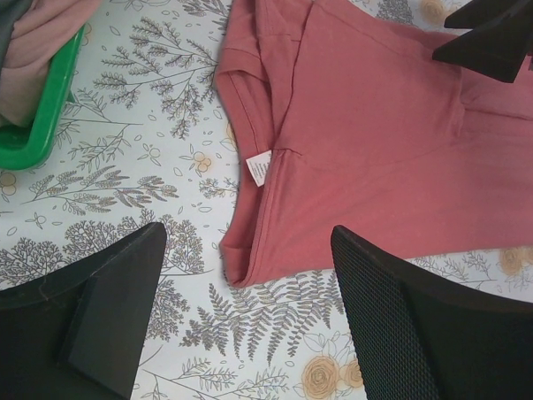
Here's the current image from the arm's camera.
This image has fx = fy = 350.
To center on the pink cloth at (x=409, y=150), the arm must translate right.
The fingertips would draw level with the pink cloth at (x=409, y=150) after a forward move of 19.3 cm.
